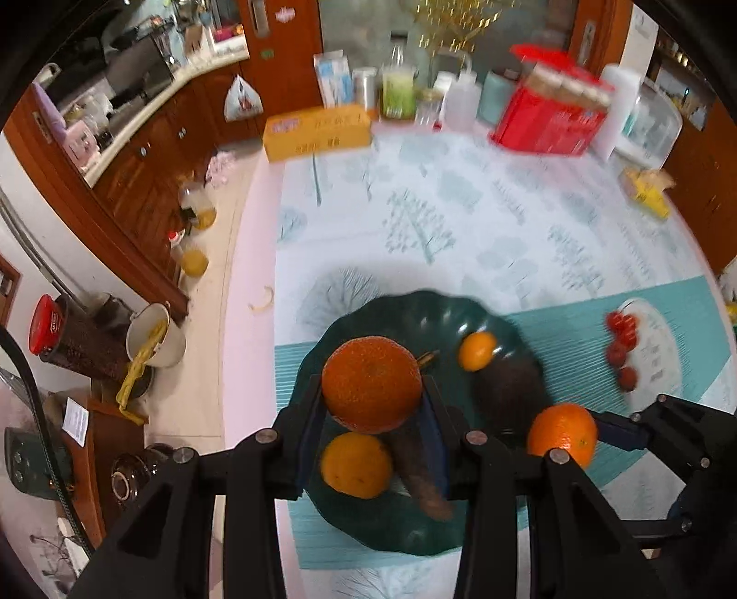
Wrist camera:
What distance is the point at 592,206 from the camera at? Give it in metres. 0.377 metres
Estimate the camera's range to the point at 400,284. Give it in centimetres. 30.4 centimetres
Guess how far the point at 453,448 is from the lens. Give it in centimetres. 7.2 centimetres
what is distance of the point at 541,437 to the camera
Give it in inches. 4.7 inches
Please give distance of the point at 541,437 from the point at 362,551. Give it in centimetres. 18.9 centimetres
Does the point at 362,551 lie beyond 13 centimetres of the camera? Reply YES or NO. YES
